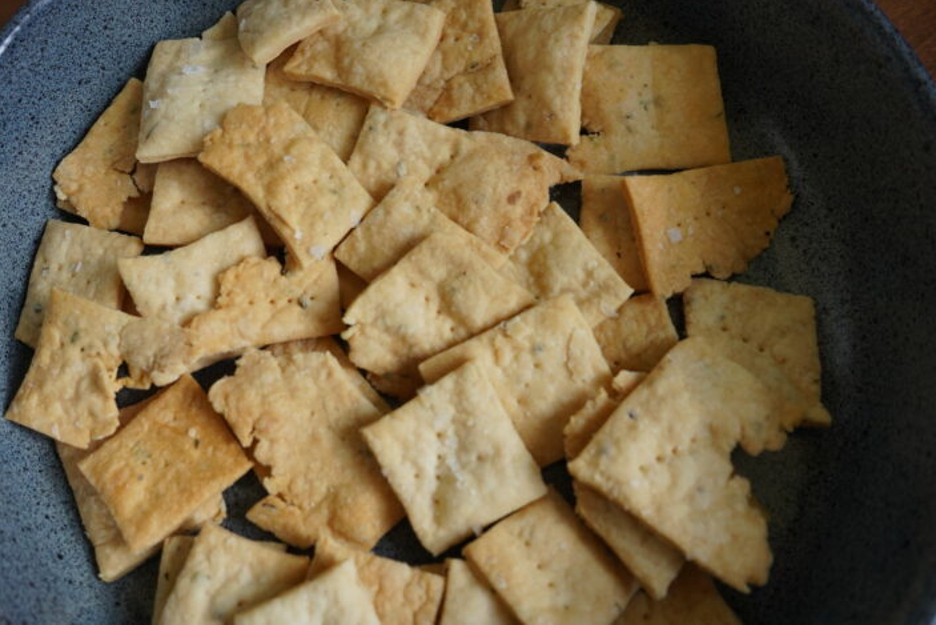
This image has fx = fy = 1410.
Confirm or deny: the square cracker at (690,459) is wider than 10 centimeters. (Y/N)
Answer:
N.
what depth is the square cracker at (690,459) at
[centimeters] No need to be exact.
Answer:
~33 centimeters.
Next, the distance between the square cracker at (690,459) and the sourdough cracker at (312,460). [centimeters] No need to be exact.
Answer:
~9 centimeters.
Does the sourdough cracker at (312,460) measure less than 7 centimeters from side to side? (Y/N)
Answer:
Y.
